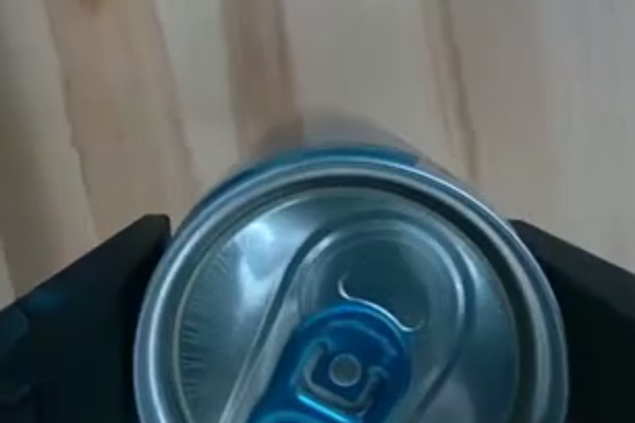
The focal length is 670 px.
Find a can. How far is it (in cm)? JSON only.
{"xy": [351, 339], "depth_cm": 8.2}
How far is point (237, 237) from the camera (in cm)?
8.2
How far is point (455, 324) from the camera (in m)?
0.084
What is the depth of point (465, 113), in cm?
23.7
